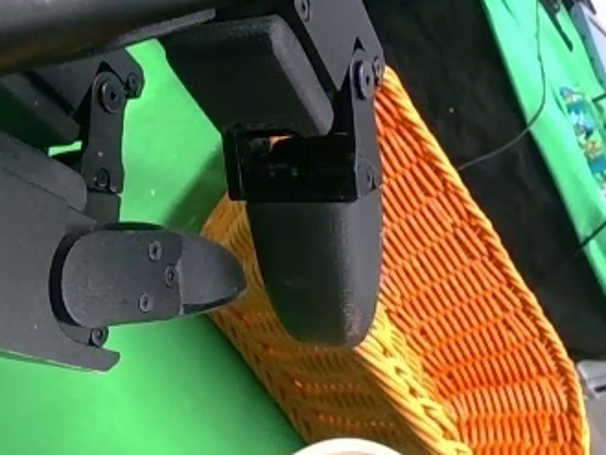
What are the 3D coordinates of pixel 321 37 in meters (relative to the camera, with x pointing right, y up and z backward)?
(0.003, 0.030, -0.113)

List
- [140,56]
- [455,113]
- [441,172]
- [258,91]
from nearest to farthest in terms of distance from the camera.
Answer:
1. [258,91]
2. [140,56]
3. [441,172]
4. [455,113]

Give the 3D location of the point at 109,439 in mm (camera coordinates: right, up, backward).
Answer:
(-73, -80, -273)

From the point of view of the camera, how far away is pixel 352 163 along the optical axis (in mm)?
127

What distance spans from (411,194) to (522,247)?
1.769ft

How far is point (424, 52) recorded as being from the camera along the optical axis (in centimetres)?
81.6

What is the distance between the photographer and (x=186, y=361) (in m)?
0.32

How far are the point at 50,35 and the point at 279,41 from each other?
0.161 feet

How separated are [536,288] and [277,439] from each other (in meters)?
0.70

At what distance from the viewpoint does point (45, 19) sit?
59 mm

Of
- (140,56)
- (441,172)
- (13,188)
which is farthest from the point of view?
(441,172)

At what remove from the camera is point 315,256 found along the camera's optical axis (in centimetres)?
13.7

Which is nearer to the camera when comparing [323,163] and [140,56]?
[323,163]

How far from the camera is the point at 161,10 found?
0.07 meters

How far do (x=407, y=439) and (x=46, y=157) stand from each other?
24.1 centimetres

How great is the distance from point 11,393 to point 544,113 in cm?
73.9

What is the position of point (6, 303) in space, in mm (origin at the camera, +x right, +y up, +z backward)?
(-38, -10, -91)

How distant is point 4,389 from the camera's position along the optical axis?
244 mm

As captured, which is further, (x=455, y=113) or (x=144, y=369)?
(x=455, y=113)

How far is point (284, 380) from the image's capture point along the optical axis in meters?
0.34

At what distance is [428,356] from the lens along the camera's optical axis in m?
0.48

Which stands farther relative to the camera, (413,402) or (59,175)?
(413,402)

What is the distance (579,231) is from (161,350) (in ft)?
2.38
